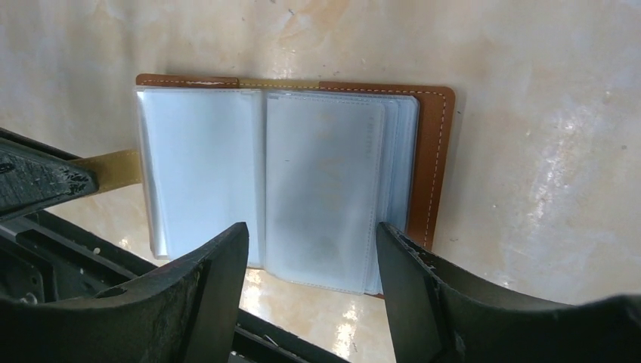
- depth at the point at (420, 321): 8.7 cm
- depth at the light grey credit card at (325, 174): 15.0 cm
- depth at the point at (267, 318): 20.0 cm
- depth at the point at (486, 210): 14.0 cm
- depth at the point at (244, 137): 15.8 cm
